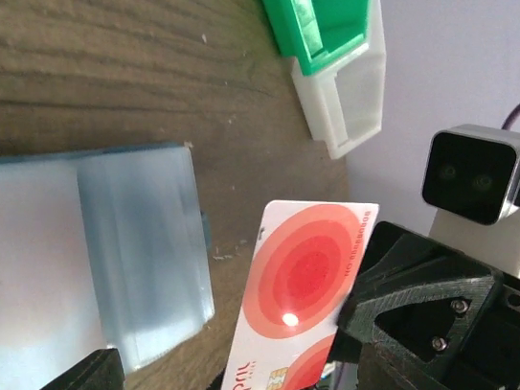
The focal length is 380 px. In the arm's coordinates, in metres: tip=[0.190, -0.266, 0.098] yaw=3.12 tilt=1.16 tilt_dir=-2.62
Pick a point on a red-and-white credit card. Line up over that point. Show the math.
Red-and-white credit card: pixel (309, 243)
Spot straight below the gripper: (52, 341)
Offset right in the picture ≈ 0.035 m
Offset up in the picture ≈ 0.033 m
Picture right, in the arm's axes = (cos(yaw), sin(yaw)) = (cos(3.12), sin(3.12)) = (-1.000, 0.022)
Picture up, in the arm's axes = (-sin(yaw), cos(yaw)) = (-0.022, -1.000)
Move = offset right × picture right + offset up × picture up = 0.035 × (-1.000, 0.022) + 0.033 × (-0.022, -1.000) = (-0.036, -0.032) m
New position = tip + move = (0.190, -0.266) + (-0.036, -0.032) = (0.154, -0.298) m
Distance to move = √((-0.036)² + (-0.032)²) = 0.048 m
Lined up before the move (within 0.02 m)? 0.048 ≥ 0.02, so no
